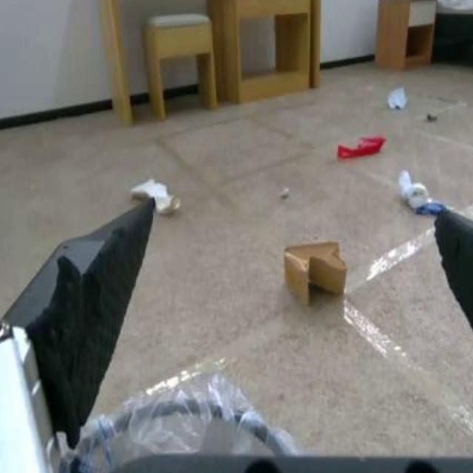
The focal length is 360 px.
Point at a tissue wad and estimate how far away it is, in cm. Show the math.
Pixel: (315, 263)
Opposite edges: (284, 276), (346, 269)
Size in the image = sqrt((346 - 284)^2 + (276 - 269)^2) = 62 px
Real size: about 14.3 cm
Distance from the camera = focal length * real size / size in the image = 360 * 14.3 / 62 = 83.0 cm
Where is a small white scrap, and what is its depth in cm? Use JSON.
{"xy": [168, 204], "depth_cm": 117.2}
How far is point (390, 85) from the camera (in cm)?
262.8
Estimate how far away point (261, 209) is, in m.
1.185
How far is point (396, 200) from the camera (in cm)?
120.0
